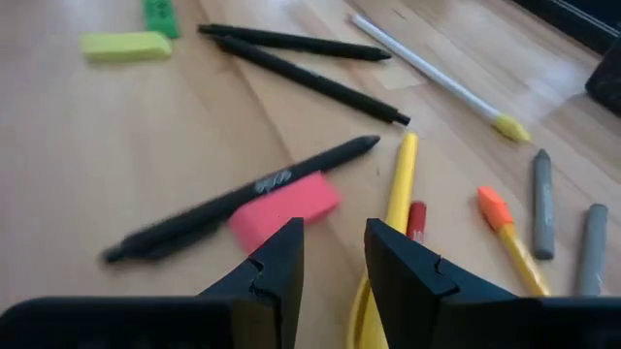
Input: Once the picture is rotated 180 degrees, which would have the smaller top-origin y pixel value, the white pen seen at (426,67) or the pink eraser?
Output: the pink eraser
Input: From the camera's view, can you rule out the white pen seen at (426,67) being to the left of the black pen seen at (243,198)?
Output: yes
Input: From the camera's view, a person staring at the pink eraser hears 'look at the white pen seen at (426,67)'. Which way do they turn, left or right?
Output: right
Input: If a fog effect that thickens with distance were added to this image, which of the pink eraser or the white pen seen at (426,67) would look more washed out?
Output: the white pen
